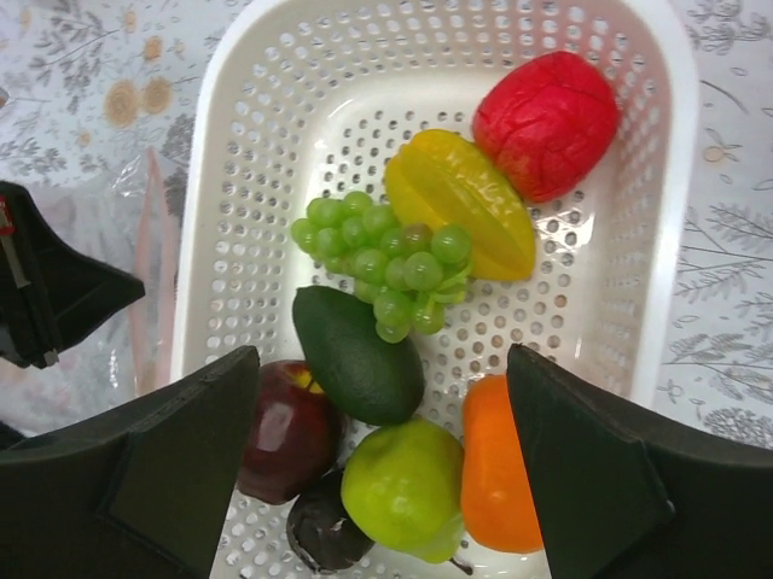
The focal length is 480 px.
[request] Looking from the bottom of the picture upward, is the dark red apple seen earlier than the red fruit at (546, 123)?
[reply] yes
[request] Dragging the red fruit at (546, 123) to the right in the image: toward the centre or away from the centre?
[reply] away from the centre
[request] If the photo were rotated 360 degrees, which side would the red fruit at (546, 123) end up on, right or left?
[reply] right
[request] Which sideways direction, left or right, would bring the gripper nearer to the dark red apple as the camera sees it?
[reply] left
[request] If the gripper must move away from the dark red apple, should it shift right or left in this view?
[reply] right
